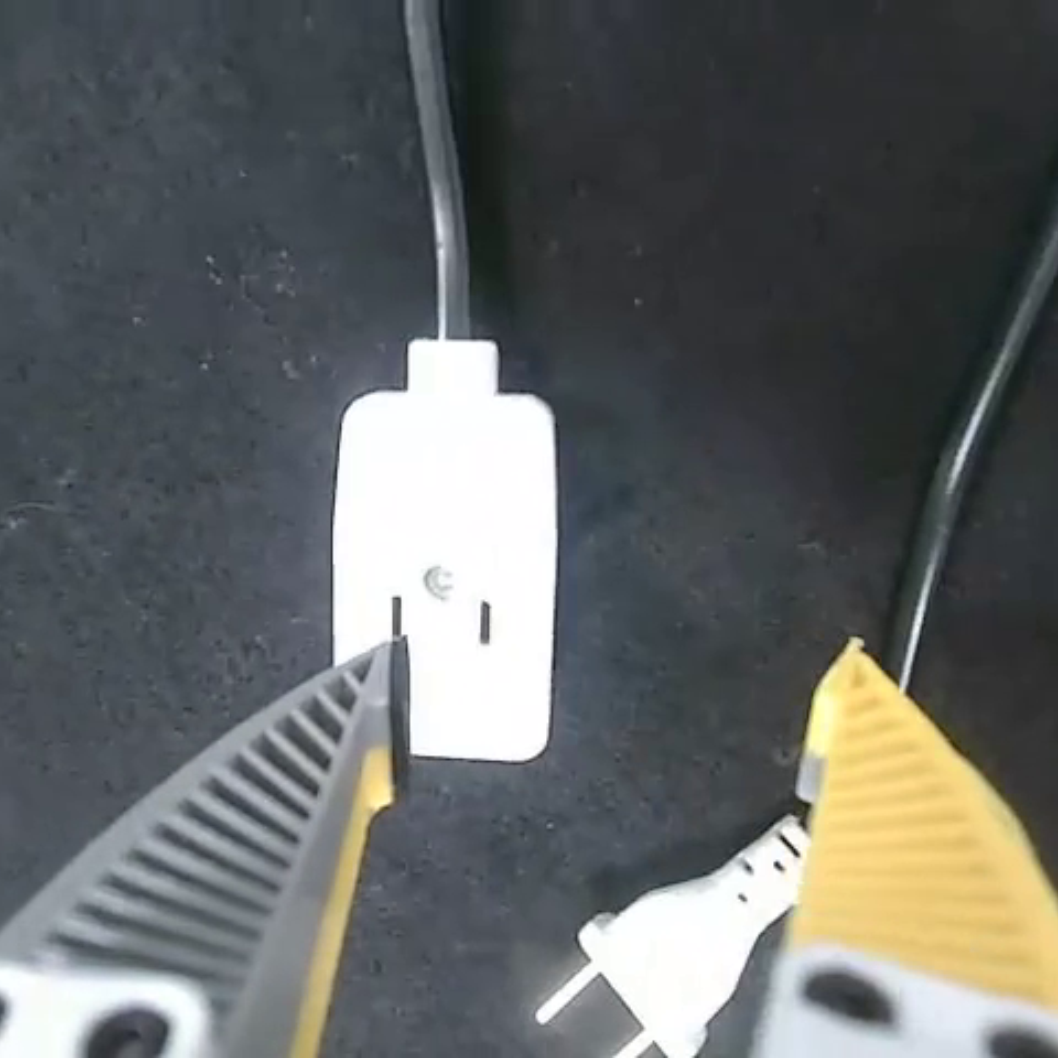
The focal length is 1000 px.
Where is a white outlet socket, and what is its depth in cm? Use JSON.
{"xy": [444, 563], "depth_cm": 13.0}
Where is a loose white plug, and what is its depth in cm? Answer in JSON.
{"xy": [686, 959], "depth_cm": 15.3}
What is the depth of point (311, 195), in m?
0.14
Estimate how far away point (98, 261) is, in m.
0.14
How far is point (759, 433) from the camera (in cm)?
14.0
